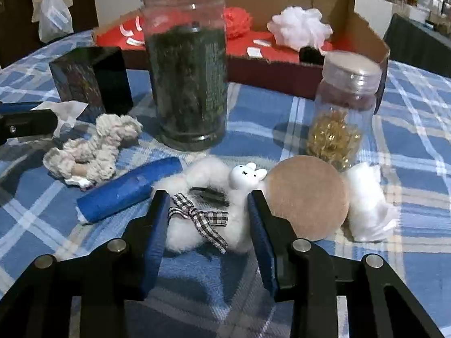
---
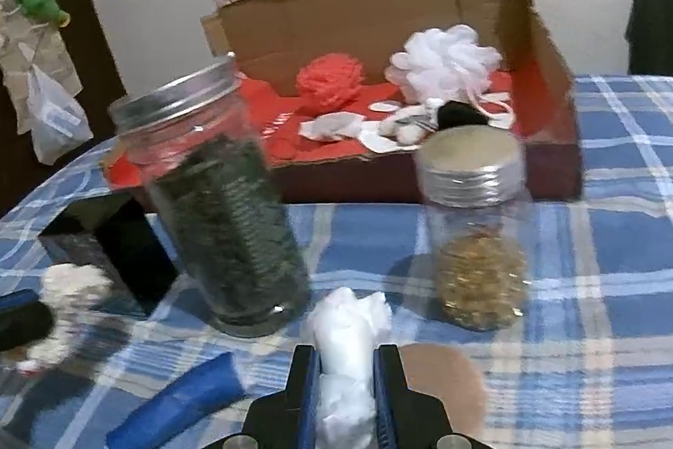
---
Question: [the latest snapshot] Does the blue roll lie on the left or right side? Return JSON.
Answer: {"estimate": "left"}

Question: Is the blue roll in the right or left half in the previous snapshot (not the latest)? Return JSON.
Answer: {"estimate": "left"}

